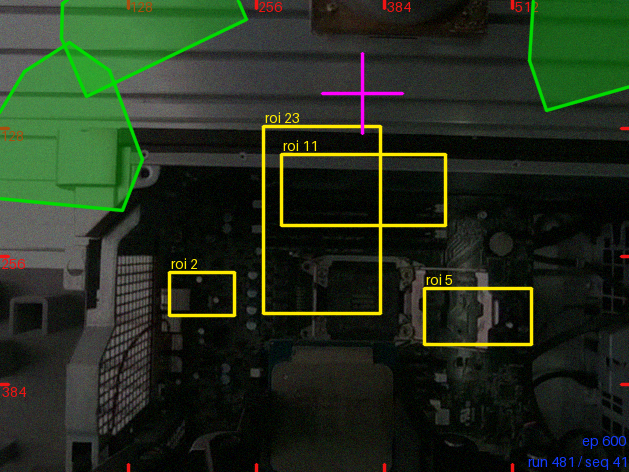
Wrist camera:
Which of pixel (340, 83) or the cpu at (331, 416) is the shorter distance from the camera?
The cpu at (331, 416).

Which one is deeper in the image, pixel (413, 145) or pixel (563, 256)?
Pixel (563, 256).

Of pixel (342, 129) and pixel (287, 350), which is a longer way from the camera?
Pixel (342, 129).

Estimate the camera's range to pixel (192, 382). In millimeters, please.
Around 360 mm.

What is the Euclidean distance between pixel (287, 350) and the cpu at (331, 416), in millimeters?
Around 27 mm.

